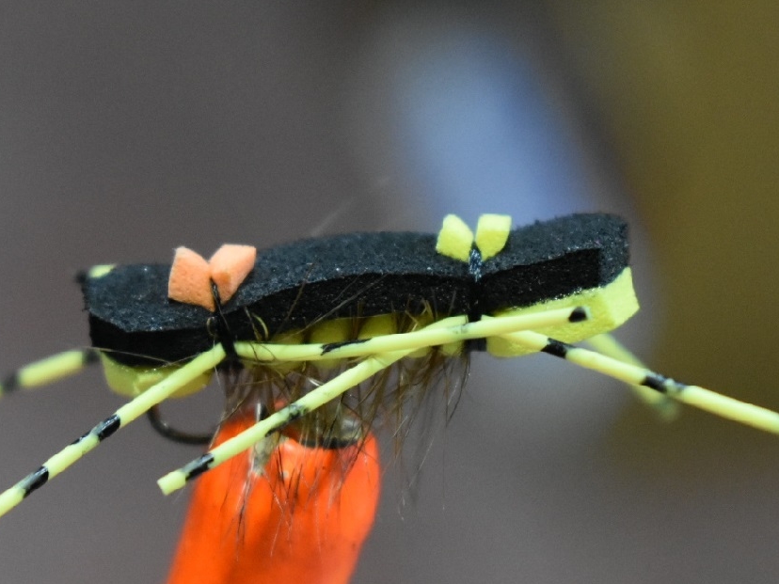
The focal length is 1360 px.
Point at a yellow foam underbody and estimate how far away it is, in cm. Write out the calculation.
Pixel: (348, 330)
Edges: (105, 376), (637, 307)
Size in the image = sqrt((637 - 105)^2 + (376 - 307)^2) = 536 px
Real size: about 2.4 cm
Depth = focal length * real size / size in the image = 1360 * 2.4 / 536 = 6.1 cm
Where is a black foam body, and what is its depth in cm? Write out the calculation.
Pixel: (352, 284)
Edges: (89, 323), (625, 250)
Size in the image = sqrt((625 - 89)^2 + (323 - 250)^2) = 541 px
Real size: about 2.3 cm
Depth = focal length * real size / size in the image = 1360 * 2.3 / 541 = 5.8 cm
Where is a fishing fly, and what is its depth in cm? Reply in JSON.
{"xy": [342, 336], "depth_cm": 6.0}
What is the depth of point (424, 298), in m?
0.058
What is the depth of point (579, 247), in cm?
5.7
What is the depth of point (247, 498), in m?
0.060
